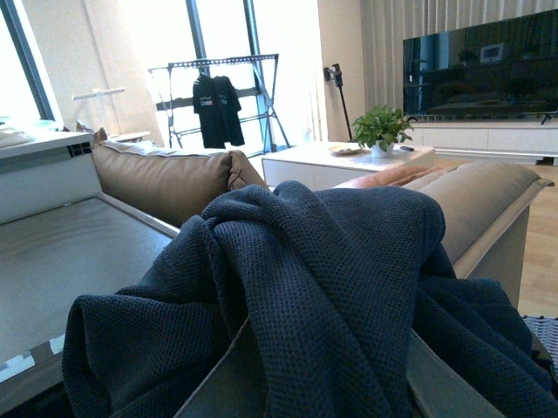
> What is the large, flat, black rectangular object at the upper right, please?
A television
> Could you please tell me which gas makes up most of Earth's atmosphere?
Nitrogen
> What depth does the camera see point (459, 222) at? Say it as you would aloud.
twenty-eight inches
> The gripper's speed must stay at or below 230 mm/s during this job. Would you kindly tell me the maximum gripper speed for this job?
The maximum gripper speed is 230 mm/s.
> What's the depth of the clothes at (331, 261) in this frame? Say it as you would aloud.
three inches
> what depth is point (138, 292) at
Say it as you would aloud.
four inches
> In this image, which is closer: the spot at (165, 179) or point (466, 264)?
point (466, 264)
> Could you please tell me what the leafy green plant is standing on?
A white cabinet
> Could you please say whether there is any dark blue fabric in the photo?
Yes, there is
